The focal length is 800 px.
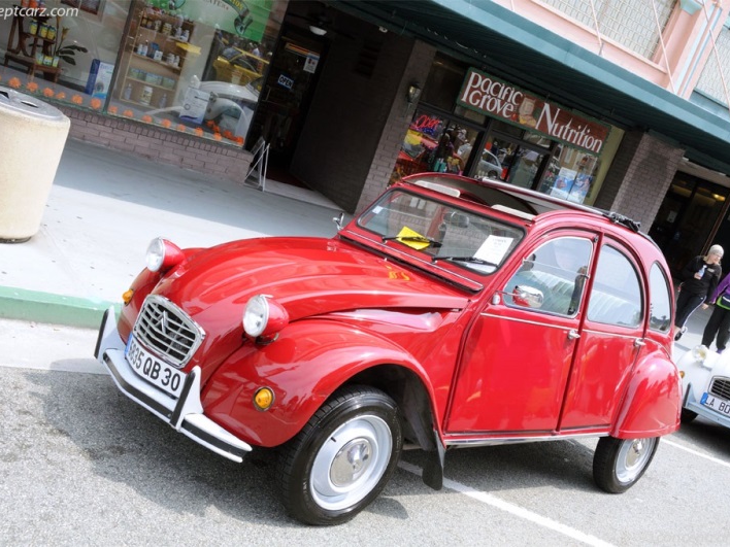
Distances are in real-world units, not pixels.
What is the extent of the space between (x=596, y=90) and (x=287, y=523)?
10.9m

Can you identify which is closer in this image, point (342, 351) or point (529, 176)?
point (342, 351)

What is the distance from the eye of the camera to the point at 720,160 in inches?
684

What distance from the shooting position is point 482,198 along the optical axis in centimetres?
528

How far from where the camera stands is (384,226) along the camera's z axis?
207 inches

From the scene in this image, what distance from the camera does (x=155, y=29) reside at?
11.5 m

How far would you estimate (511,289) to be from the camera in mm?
4657

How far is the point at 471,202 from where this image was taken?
517cm

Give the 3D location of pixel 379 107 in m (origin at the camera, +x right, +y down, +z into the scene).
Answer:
(0.26, -2.87, 13.86)

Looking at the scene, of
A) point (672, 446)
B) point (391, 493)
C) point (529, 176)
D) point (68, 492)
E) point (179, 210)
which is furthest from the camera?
point (529, 176)

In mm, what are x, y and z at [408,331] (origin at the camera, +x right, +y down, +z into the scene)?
(228, 301, 4173)

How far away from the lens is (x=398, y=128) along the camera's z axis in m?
13.8

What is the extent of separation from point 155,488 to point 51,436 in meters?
0.65

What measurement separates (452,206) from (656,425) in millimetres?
2200

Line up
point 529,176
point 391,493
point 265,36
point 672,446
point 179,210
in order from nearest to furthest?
point 391,493 → point 672,446 → point 179,210 → point 265,36 → point 529,176

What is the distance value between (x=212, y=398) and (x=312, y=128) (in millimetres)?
12518

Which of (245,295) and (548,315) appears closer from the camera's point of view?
(245,295)

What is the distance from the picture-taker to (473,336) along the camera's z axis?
4433mm

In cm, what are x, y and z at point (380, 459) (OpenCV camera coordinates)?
(8, 95, 409)

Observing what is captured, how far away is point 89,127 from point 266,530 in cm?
879

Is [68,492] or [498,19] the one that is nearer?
[68,492]

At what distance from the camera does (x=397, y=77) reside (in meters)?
13.5

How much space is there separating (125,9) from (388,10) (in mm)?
3683
